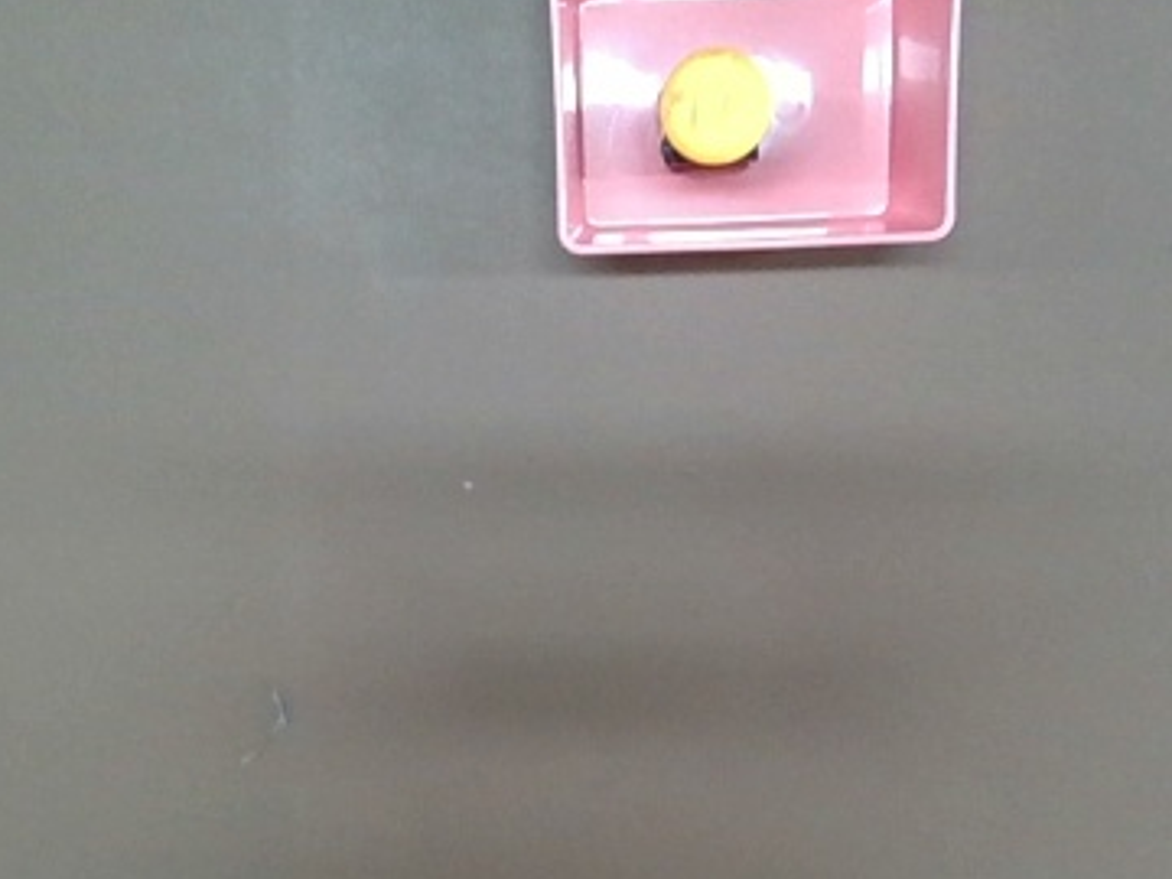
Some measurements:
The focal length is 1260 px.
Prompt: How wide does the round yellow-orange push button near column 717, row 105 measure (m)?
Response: approximately 0.039 m

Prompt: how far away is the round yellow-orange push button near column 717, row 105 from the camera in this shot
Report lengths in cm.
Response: approximately 43.4 cm

